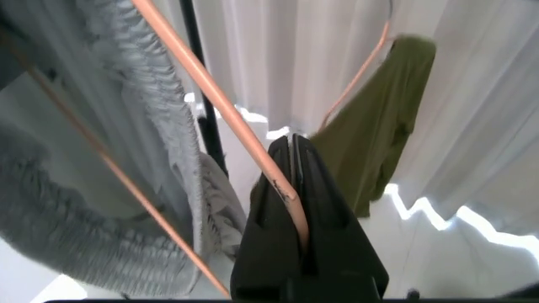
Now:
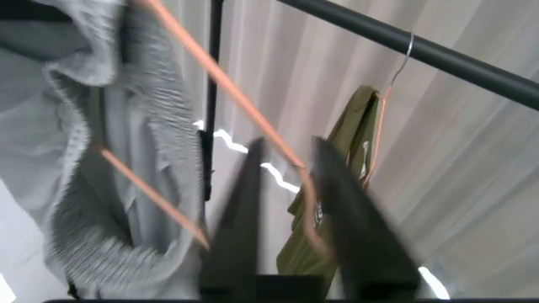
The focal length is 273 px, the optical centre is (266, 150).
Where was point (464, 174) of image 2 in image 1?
[499, 104]
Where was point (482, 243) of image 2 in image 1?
[528, 175]
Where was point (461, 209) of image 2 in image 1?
[499, 143]
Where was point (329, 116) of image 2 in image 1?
[338, 71]
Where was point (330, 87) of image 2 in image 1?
[333, 39]
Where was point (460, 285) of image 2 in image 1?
[506, 220]
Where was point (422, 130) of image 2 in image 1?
[443, 64]
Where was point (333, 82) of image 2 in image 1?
[336, 33]
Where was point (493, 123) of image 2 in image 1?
[530, 38]
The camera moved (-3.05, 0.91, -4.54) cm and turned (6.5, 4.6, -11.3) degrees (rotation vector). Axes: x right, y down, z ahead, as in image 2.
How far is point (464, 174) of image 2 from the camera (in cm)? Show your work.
Same point in image 1: (499, 104)
Lens distortion: too large to triangulate
Depth ≈ 95.4 cm
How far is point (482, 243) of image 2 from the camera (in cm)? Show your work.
Same point in image 1: (528, 175)
Lens distortion: too large to triangulate
Depth ≈ 104.4 cm
